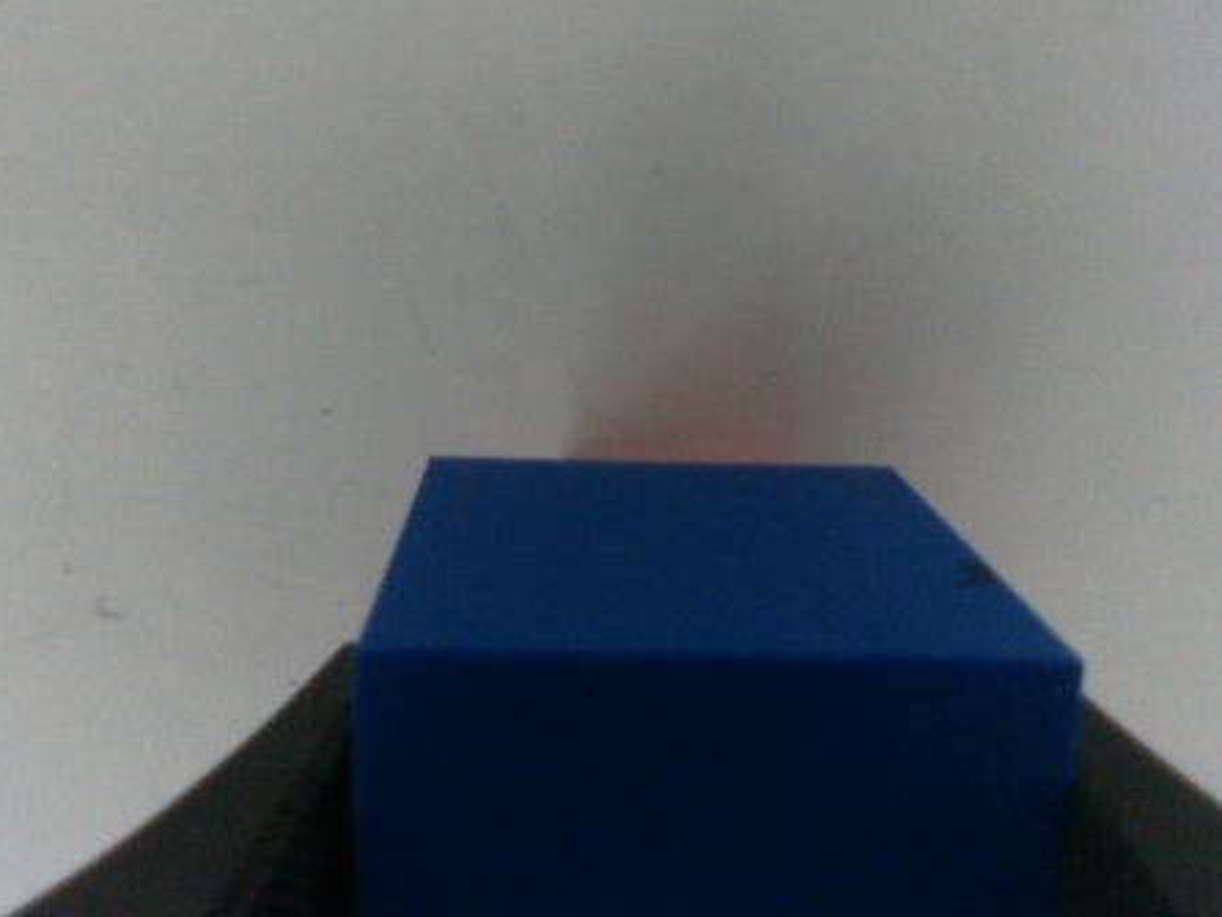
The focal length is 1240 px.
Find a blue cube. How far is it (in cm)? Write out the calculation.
Location: (720, 693)
Endpoints: (355, 687), (1077, 687)
Apparent size = 1077 - 355 = 722 px
Actual size ≈ 6.1 cm
Distance from the camera = focal length * actual size / apparent size = 1240 * 6.1 / 722 = 10.5 cm
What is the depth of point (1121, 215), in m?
0.249
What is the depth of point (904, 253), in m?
0.251
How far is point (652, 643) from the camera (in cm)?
11.0
